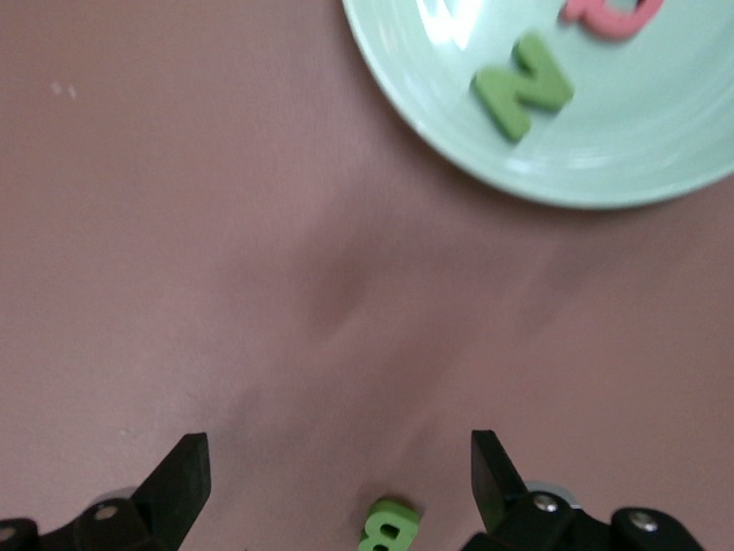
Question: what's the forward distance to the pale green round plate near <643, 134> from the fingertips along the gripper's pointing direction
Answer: 2.9 centimeters

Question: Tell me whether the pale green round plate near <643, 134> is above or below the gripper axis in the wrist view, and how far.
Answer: 11.5 centimeters up

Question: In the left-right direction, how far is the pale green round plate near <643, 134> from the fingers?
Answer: 12.3 centimeters to the right

